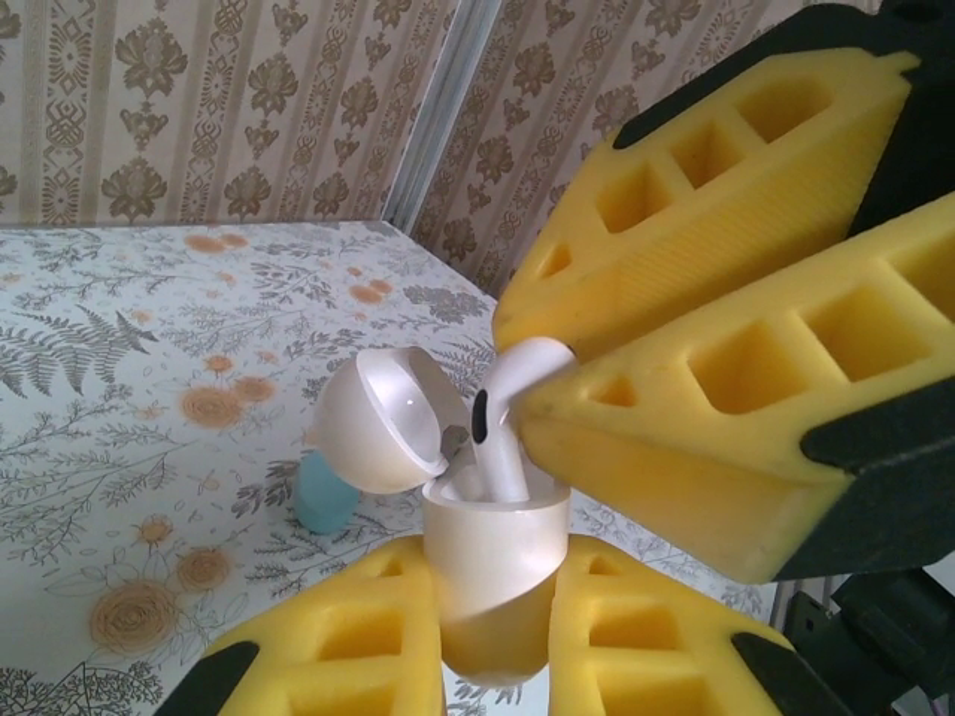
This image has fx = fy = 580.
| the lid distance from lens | 78mm. |
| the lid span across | 20mm. |
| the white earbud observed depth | 86mm. |
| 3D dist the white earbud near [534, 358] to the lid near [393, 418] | 23mm. |
